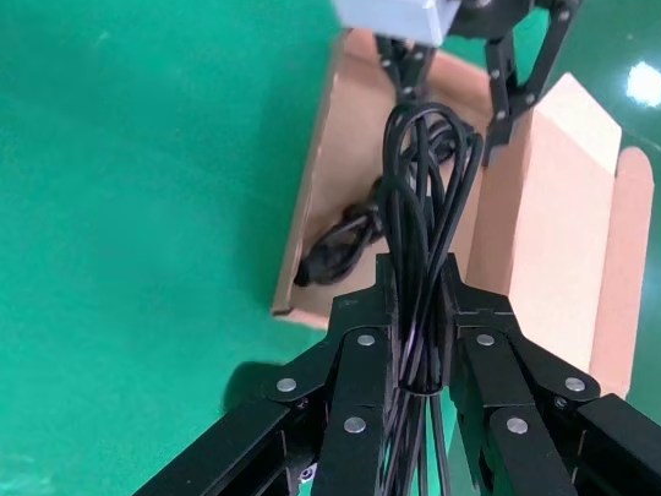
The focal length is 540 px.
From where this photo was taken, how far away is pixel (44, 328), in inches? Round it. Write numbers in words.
Fourteen inches.
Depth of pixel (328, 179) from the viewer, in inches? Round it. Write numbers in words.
Seventeen inches.
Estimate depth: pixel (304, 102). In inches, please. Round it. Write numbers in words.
Seventeen inches.
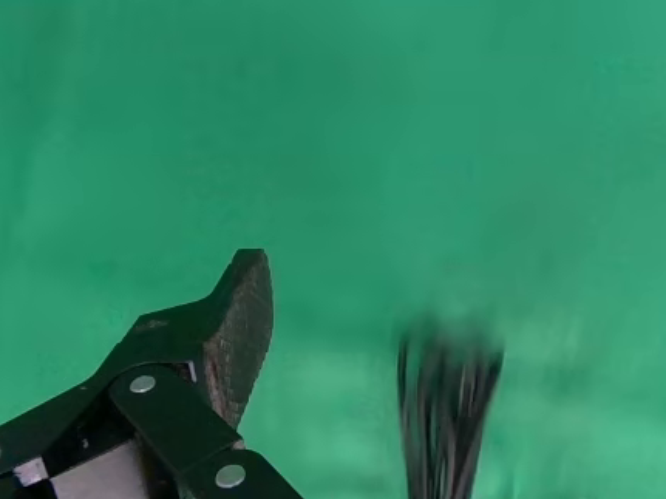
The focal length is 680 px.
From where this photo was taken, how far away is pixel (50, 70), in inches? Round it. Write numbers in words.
Nine inches.
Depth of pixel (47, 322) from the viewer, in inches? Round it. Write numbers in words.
Nine inches.
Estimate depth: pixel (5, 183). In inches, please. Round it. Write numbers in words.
Nine inches.
